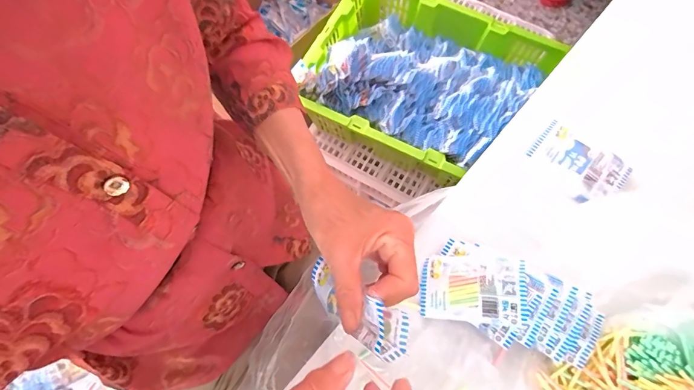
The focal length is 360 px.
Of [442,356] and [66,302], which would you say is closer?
[66,302]

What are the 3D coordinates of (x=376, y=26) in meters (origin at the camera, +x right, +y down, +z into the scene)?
(0.067, -0.377, 0.816)

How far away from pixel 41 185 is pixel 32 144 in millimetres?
25

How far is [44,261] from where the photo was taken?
0.220 meters

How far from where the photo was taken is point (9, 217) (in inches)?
7.70

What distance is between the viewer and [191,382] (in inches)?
17.33

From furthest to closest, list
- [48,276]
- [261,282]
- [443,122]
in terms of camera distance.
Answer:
1. [443,122]
2. [261,282]
3. [48,276]

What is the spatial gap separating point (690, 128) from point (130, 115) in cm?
198.9

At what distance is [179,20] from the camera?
233 mm

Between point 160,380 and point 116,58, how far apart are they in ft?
1.221

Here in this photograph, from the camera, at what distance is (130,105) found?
9.09 inches

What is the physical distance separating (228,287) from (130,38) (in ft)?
0.878

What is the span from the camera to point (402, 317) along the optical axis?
9.95 inches

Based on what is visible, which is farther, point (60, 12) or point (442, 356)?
point (442, 356)

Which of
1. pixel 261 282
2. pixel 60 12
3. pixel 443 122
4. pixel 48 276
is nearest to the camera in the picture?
pixel 60 12

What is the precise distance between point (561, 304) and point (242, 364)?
1.279ft

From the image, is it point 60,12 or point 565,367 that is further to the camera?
point 565,367

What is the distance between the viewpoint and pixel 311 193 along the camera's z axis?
0.280 m

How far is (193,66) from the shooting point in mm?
249

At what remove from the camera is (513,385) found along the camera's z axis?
14.00 inches

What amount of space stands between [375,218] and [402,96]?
470mm

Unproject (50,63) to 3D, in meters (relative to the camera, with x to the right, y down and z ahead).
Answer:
(-0.153, -0.068, 0.188)

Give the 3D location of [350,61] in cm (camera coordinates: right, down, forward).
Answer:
(0.6, -25.0, 68.1)
